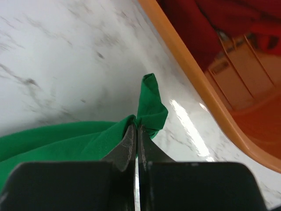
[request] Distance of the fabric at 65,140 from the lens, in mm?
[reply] 257mm
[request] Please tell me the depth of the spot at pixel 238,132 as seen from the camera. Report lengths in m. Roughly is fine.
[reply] 0.11m
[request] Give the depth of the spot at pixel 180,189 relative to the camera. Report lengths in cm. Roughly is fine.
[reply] 3cm
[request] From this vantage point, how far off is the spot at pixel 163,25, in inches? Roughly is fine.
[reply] 4in
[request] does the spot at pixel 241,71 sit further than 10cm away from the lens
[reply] Yes
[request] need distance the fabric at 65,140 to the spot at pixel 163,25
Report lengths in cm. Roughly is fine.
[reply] 22cm
